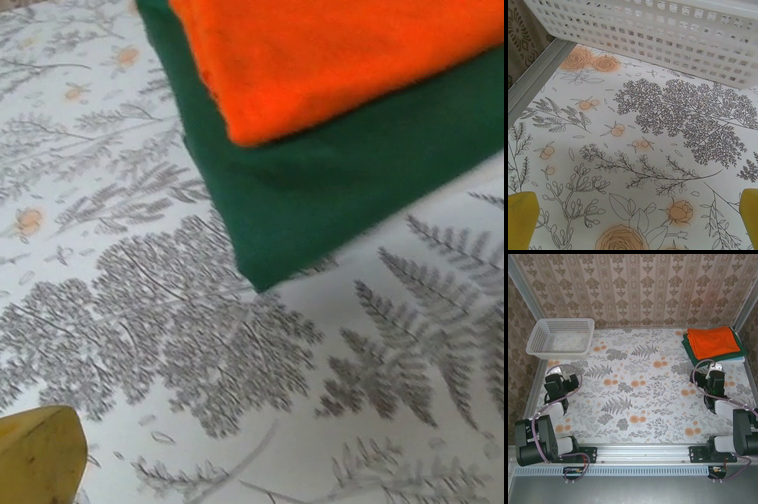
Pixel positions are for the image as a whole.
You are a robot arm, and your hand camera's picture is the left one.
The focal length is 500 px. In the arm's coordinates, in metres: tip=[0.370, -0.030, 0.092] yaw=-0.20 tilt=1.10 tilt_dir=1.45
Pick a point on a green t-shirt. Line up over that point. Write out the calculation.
Green t-shirt: pixel (333, 172)
Spot straight below the gripper: (371, 499)
Offset right in the image ≈ -0.001 m
Offset up in the image ≈ 0.089 m
Image right, in the arm's axes = (cos(yaw), sin(yaw)) = (cos(-0.20), sin(-0.20)) = (0.980, -0.199)
Image up, in the arm's axes = (-sin(yaw), cos(yaw)) = (0.199, 0.980)
Move = offset right * image right + offset up * image up = -0.001 * (0.980, -0.199) + 0.089 * (0.199, 0.980) = (0.017, 0.087) m
Goal = tip + move = (0.370, -0.030) + (0.017, 0.087) = (0.387, 0.057) m
Distance to move = sqrt(0.017^2 + 0.087^2) = 0.089 m
Lined up already (within 0.02 m)? 0.089 >= 0.02, so no
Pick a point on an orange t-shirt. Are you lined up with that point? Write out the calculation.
Orange t-shirt: pixel (398, 8)
Spot straight below the gripper: (371, 499)
Offset right in the image ≈ 0.027 m
Offset up in the image ≈ 0.133 m
Image right, in the arm's axes = (cos(yaw), sin(yaw)) = (cos(-0.20), sin(-0.20)) = (0.980, -0.199)
Image up, in the arm's axes = (-sin(yaw), cos(yaw)) = (0.199, 0.980)
Move = offset right * image right + offset up * image up = 0.027 * (0.980, -0.199) + 0.133 * (0.199, 0.980) = (0.053, 0.125) m
Goal = tip + move = (0.370, -0.030) + (0.053, 0.125) = (0.423, 0.095) m
Distance to move = sqrt(0.053^2 + 0.125^2) = 0.136 m
Lined up (within 0.02 m)? 0.136 >= 0.02, so no
